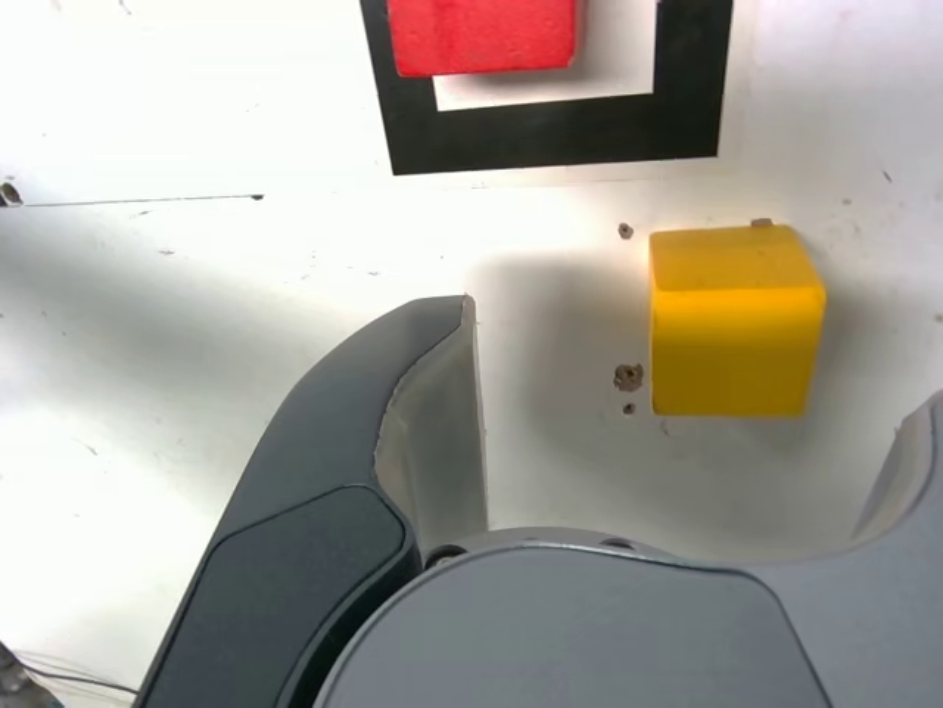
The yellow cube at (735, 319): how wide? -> 40 millimeters
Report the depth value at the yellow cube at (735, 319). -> 143 millimeters
